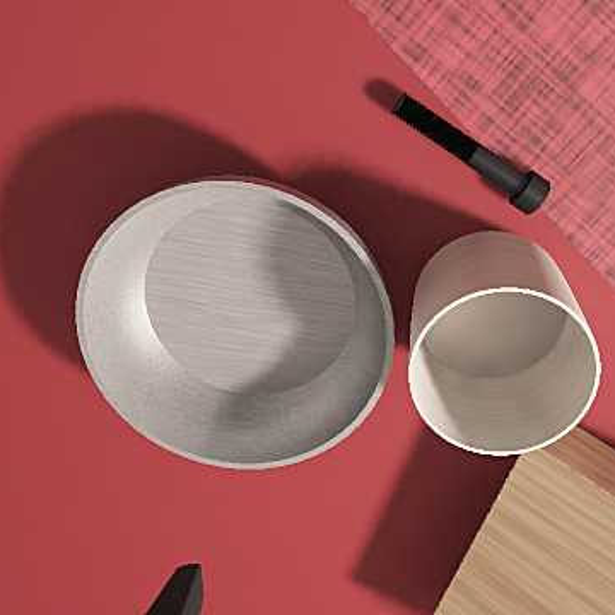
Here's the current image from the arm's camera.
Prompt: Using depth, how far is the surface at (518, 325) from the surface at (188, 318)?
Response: Approximately 11.0 cm.

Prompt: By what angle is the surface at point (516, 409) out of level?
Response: Approximately 89°.

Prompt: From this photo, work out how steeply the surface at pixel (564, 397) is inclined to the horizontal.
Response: Approximately 89°.

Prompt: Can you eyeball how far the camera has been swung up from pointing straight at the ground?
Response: Approximately 25°.

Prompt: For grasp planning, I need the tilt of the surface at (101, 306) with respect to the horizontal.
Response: Approximately 72°.

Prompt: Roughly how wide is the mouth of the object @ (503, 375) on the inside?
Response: Approximately 5.1 cm.

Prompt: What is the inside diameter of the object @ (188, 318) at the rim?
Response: Approximately 9.3 cm.

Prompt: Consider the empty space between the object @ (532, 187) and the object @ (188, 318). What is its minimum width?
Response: Approximately 3.4 cm.

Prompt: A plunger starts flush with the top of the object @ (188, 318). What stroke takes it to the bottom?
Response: Approximately 2.5 cm.

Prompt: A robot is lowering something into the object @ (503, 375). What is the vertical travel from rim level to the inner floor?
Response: Approximately 4.3 cm.

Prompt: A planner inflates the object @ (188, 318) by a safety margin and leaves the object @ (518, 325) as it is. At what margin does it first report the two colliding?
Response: Approximately 0.5 cm.

